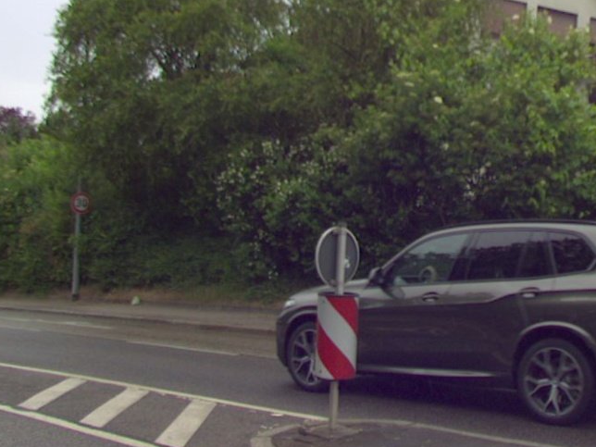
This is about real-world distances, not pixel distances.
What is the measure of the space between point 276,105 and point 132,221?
856cm

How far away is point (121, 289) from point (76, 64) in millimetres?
6115

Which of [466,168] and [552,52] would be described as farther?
[552,52]

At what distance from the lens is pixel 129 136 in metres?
23.1

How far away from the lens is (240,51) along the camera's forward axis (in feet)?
73.3

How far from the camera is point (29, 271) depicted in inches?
1168

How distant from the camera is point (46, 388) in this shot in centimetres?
1035

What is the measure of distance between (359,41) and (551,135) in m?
5.23

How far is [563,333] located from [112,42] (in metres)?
19.3

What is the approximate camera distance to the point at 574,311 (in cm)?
757

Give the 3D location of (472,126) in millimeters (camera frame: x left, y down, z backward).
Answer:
(-3168, -1719, -16488)

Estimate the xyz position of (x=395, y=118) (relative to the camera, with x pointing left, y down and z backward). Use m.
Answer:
(-1.85, -1.91, -17.21)

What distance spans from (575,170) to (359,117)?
4800mm

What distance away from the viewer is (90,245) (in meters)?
27.5

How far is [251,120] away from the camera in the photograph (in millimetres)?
22202

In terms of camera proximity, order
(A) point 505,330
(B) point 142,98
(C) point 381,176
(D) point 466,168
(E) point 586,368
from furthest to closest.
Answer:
1. (B) point 142,98
2. (C) point 381,176
3. (D) point 466,168
4. (A) point 505,330
5. (E) point 586,368

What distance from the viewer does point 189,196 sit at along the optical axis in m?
23.8

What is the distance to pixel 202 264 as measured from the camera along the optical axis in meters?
24.1

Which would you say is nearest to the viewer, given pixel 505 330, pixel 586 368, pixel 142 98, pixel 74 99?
pixel 586 368

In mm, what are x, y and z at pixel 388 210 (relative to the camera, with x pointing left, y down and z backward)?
(-1869, -251, -18850)

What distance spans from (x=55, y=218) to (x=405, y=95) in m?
15.5

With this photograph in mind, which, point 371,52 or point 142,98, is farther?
point 142,98

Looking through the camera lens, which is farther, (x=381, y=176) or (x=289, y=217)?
(x=289, y=217)
